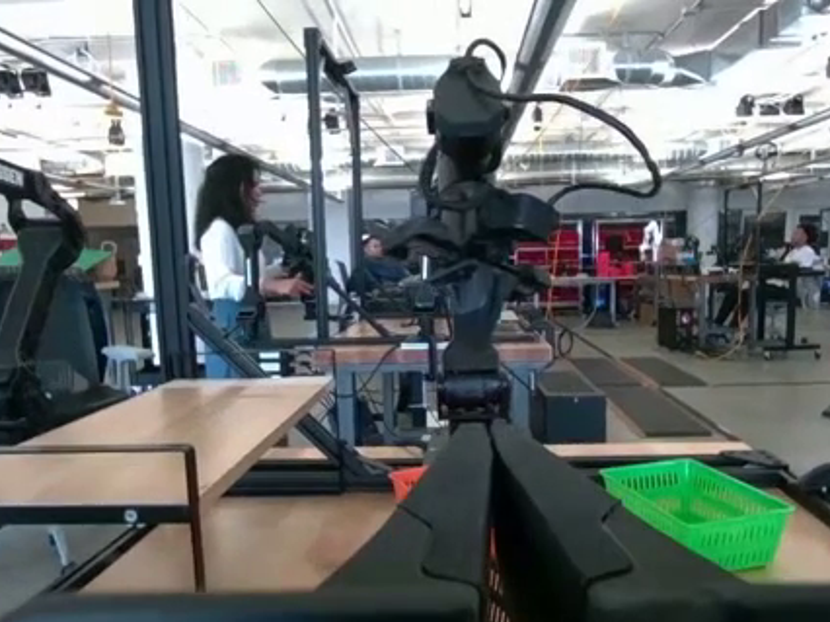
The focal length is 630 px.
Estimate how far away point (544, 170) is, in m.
5.278
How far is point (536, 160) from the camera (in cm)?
527.3
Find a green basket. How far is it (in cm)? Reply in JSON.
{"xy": [661, 490], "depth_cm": 67.4}
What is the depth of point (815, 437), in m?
3.937
